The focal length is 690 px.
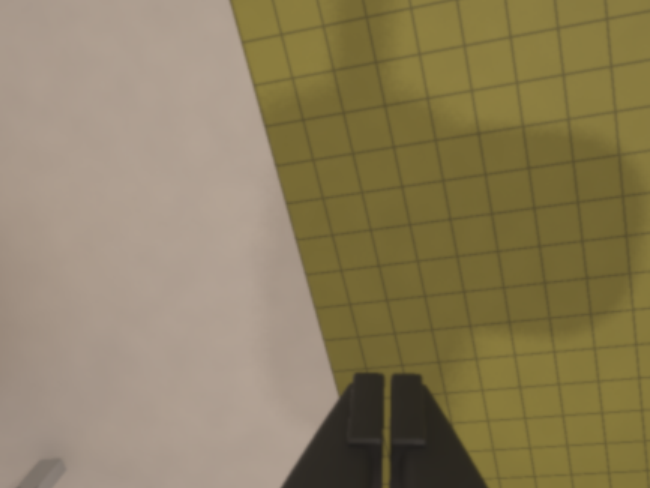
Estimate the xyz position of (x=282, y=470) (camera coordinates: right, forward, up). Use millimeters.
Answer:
(-83, 1444, -464)

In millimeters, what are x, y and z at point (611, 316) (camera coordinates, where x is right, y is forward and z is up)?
(90, 211, -23)

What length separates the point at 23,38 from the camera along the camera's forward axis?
117.1cm

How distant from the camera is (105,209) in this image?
1.275 m

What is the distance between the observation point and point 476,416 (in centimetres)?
23.8

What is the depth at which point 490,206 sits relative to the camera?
0.673ft

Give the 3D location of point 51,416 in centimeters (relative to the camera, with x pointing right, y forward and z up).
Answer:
(-57.2, 152.4, -36.3)

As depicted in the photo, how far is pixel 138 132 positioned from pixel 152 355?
0.452 metres

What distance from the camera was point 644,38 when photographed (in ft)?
0.575

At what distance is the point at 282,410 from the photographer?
1.378 meters

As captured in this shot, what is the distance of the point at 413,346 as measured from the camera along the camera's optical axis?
232 millimetres

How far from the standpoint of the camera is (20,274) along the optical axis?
1.381 meters

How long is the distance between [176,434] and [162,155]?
60.6 cm

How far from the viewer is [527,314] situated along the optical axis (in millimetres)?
217
